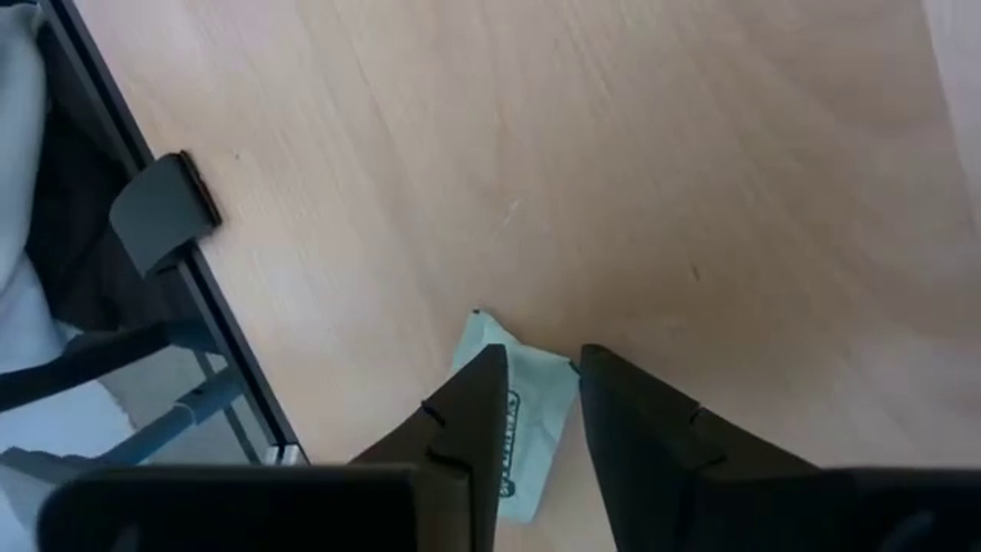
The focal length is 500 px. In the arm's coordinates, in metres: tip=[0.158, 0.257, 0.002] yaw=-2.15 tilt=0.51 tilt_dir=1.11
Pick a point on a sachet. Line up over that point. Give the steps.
Sachet: pixel (521, 382)
Spot straight below the gripper: (544, 360)
Offset right in the image ≈ -0.005 m
Offset up in the image ≈ -0.007 m
Image right, in the arm's axes = (cos(yaw), sin(yaw)) = (cos(-2.15), sin(-2.15)) = (-0.547, -0.837)
Image up, in the arm's axes = (-sin(yaw), cos(yaw)) = (0.837, -0.547)
Move = offset right × image right + offset up × image up = -0.005 × (-0.547, -0.837) + (-0.007) × (0.837, -0.547) = (-0.003, 0.008) m
New position = tip + move = (0.158, 0.257) + (-0.003, 0.008) = (0.155, 0.265) m
Distance to move = √((-0.003)² + 0.008²) = 0.009 m
Lined up to begin with (within 0.02 m)? 0.009 < 0.02, so yes
